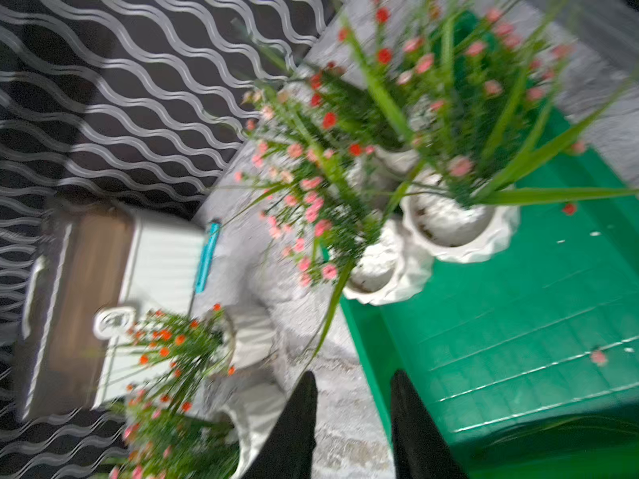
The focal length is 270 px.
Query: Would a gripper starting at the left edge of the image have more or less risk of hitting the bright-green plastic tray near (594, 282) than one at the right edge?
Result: Less.
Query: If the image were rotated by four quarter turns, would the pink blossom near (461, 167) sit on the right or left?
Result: Right.
